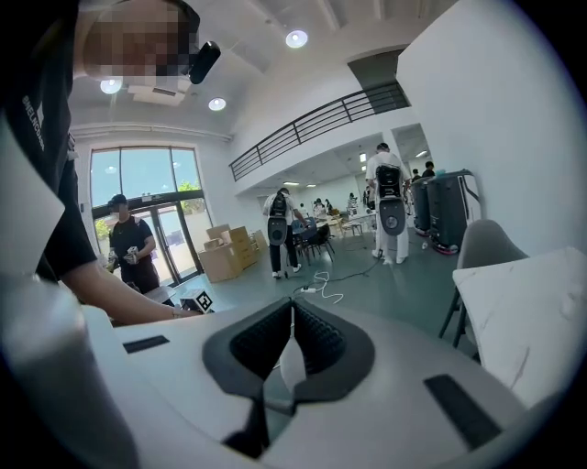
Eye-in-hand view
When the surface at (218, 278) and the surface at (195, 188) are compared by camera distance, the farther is the surface at (195, 188).
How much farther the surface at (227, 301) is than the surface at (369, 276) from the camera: 0.32 m.
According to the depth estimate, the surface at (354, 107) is 2.60 m from the camera.
